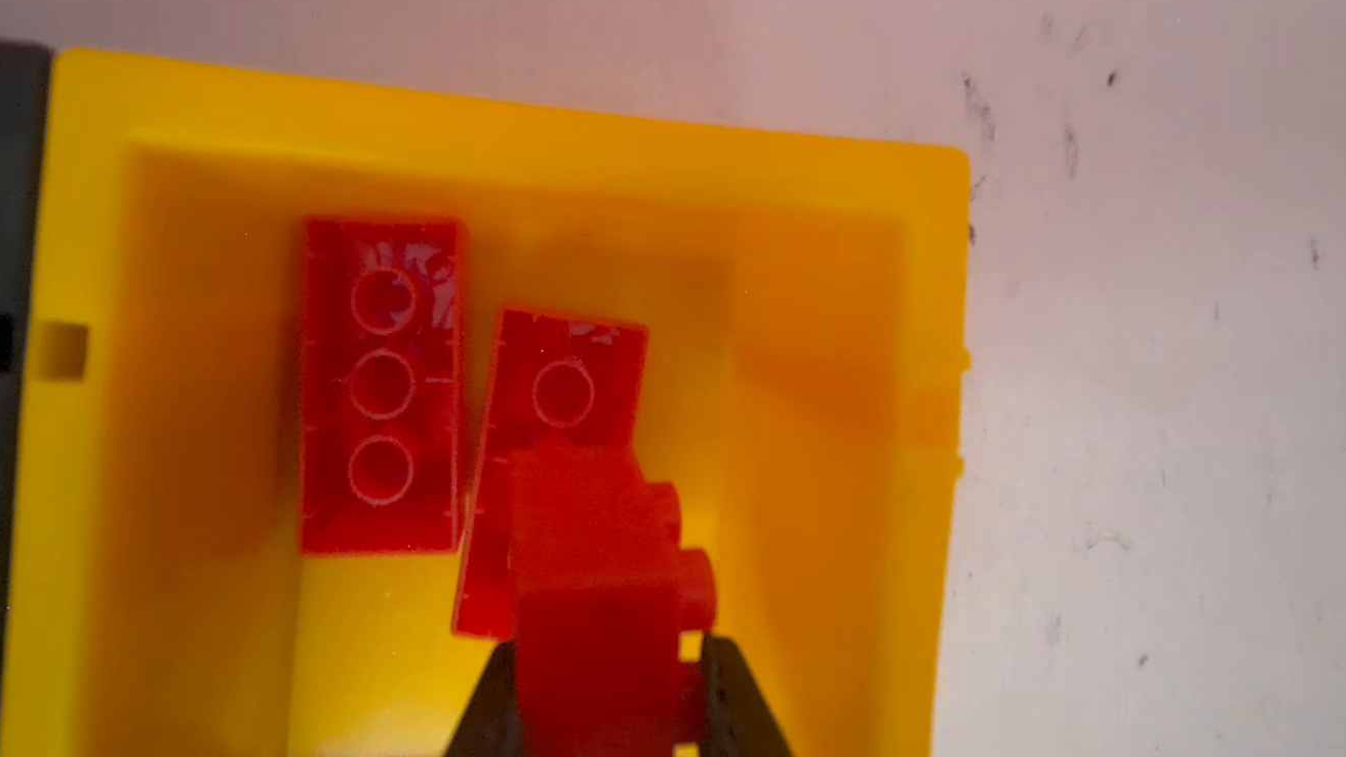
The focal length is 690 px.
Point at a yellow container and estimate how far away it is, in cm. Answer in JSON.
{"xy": [238, 688], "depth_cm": 13.1}
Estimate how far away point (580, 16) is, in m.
0.171
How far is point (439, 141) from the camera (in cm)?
8.9
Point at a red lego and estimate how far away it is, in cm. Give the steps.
Location: (382, 270)
Opposite edges: (301, 386), (461, 386)
Size in pixels = 461 - 301 = 160 px
Real size ≈ 3.1 cm
Depth = focal length × real size / size in pixels = 690 × 3.1 / 160 = 13.4 cm
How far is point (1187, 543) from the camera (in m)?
0.182
